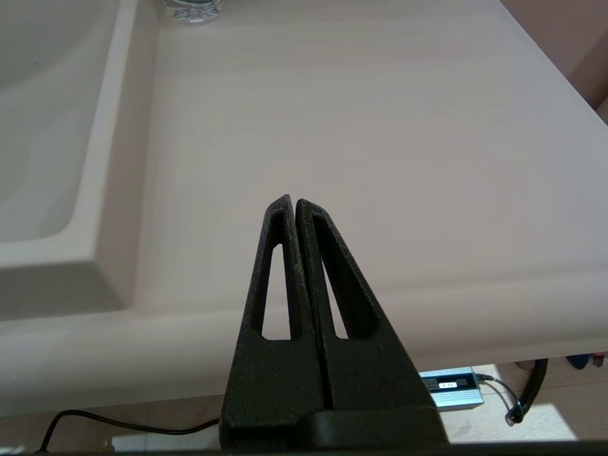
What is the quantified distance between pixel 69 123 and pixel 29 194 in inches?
3.52

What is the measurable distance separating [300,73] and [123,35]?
182mm

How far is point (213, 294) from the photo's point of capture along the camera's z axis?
9.57 inches

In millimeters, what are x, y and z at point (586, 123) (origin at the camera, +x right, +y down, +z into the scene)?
(236, -87, 362)

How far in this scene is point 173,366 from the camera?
0.708 feet

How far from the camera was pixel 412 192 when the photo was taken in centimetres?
31.0

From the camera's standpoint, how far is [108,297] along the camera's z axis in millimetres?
207

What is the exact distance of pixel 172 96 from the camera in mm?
367

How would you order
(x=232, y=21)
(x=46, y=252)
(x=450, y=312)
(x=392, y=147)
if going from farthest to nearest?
(x=232, y=21) → (x=392, y=147) → (x=450, y=312) → (x=46, y=252)

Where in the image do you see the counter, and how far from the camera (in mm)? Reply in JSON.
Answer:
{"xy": [367, 126], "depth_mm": 355}

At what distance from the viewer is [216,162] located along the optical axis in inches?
12.55

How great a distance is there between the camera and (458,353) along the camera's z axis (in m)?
0.249

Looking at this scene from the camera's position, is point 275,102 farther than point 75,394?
Yes

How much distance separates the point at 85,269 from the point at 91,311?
1.75 inches

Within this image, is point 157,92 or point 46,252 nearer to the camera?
point 46,252

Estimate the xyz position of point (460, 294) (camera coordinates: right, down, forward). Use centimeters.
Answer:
(9.0, 3.9, 24.5)

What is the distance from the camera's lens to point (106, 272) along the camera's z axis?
0.192 meters

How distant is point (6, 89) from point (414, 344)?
467 millimetres
